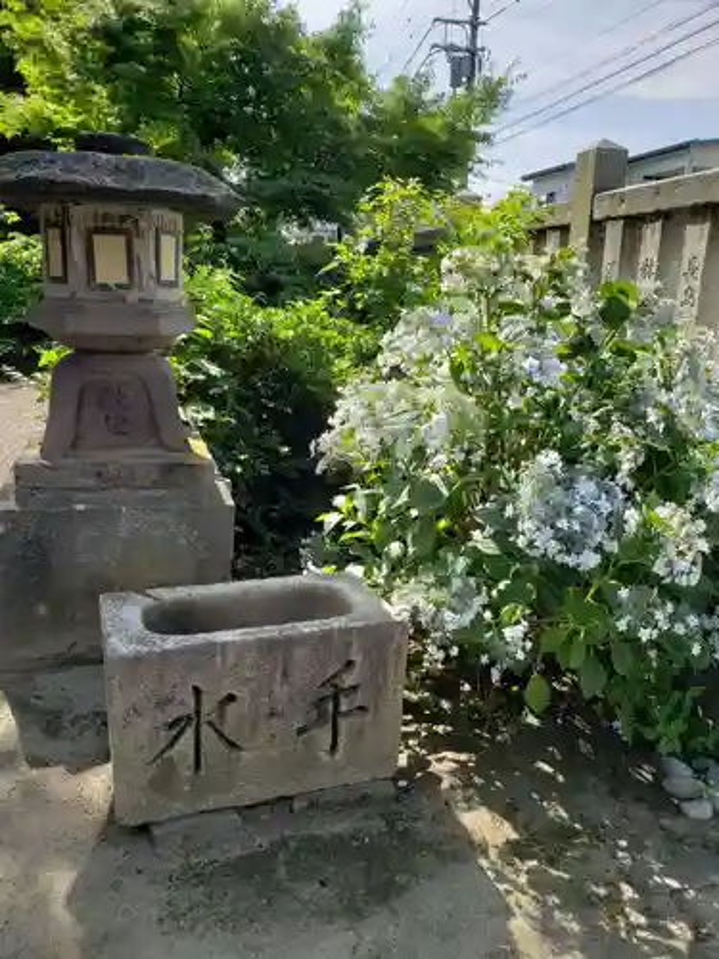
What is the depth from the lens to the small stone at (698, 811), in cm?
232.8
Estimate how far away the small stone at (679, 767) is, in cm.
247.8
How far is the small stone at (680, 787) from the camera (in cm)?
240.4
